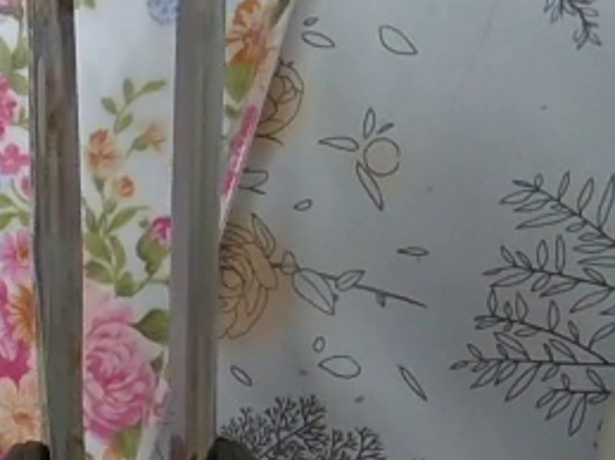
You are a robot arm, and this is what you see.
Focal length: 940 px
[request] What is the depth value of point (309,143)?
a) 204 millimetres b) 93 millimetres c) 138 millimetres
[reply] a) 204 millimetres
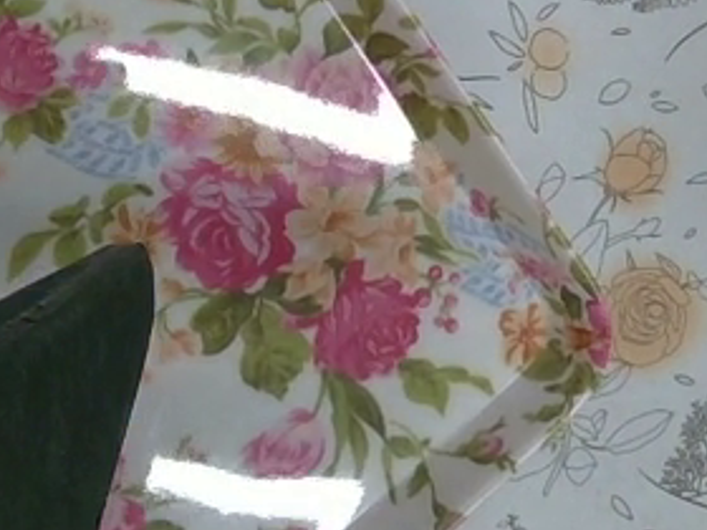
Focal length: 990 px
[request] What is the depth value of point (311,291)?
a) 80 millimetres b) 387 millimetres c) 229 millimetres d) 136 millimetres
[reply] c) 229 millimetres
